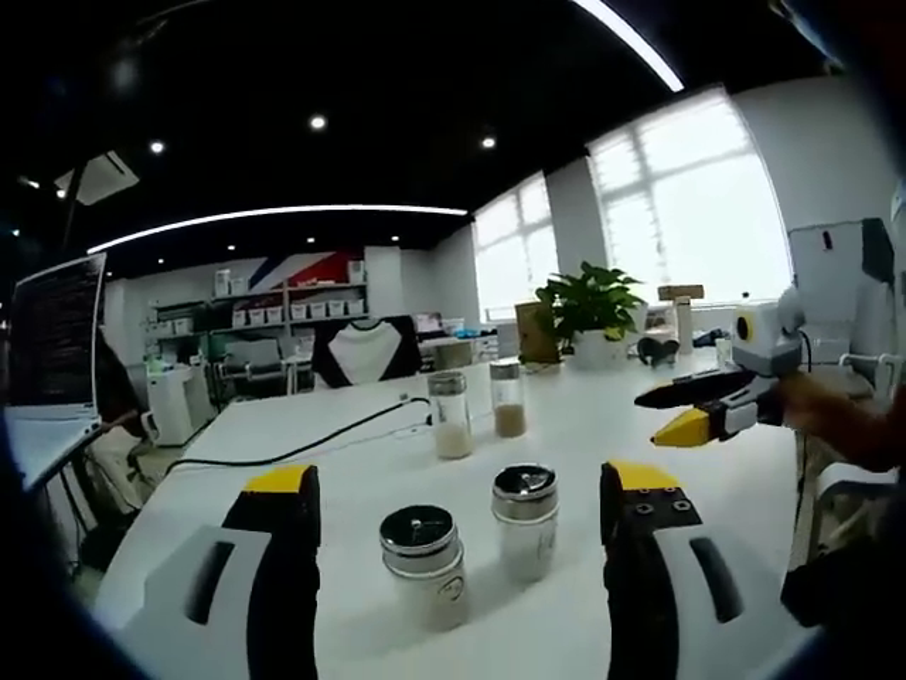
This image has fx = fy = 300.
The breadth of the seasoning bottle located at (450, 428) is about 5.0 cm.
Relative to the camera, the seasoning bottle located at (450, 428) sits at a depth of 40.4 cm.
